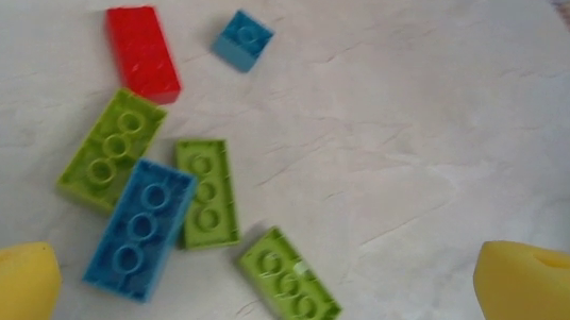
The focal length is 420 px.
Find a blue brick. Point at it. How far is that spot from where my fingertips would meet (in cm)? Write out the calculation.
Where the fingertips would meet: pixel (266, 264), depth: about 9.3 cm
Blue brick: pixel (126, 267), depth: about 19.9 cm
Ahead = object depth - fingertip depth = 19.9 - 9.3 = 10.6 cm
Right of the fingertips: about -6.6 cm
Down from the fingertips: about 4.2 cm
Total distance = sqrt(ahead^2 + right^2 + down^2) = sqrt(10.6^2 + (-6.6)^2 + 4.2^2) = 13.2 cm
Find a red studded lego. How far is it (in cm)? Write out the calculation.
Location: (137, 40)
Edge pixels: (117, 63), (167, 47)
Apparent size = sqrt((167 - 117)^2 + (63 - 47)^2) = 52 px
True size: about 3.3 cm
Distance = focal length * true size / apparent size = 420 * 3.3 / 52 = 26.7 cm
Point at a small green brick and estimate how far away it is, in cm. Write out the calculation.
Location: (95, 177)
Edge pixels: (81, 202), (140, 98)
Apparent size = sqrt((140 - 81)^2 + (202 - 98)^2) = 120 px
True size: about 6.4 cm
Distance = focal length * true size / apparent size = 420 * 6.4 / 120 = 22.4 cm
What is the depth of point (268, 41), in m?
0.30
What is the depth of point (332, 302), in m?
0.25
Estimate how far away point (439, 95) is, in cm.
39.2
